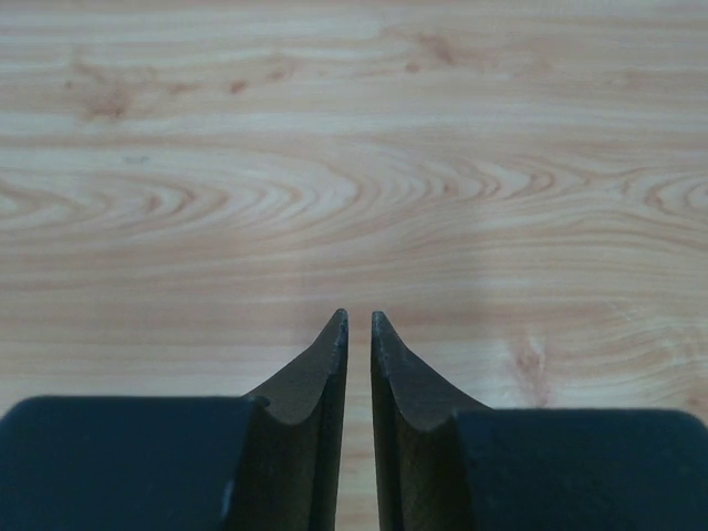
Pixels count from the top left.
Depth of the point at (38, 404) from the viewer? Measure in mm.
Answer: 34 mm, roughly.
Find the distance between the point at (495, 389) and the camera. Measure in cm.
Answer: Looks like 19.6 cm.
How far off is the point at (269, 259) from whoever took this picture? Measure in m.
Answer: Close to 0.210 m.
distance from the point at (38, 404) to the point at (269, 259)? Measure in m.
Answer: Best guess: 0.178 m.
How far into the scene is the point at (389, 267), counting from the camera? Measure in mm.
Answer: Looks like 210 mm.
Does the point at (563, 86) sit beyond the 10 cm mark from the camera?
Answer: Yep
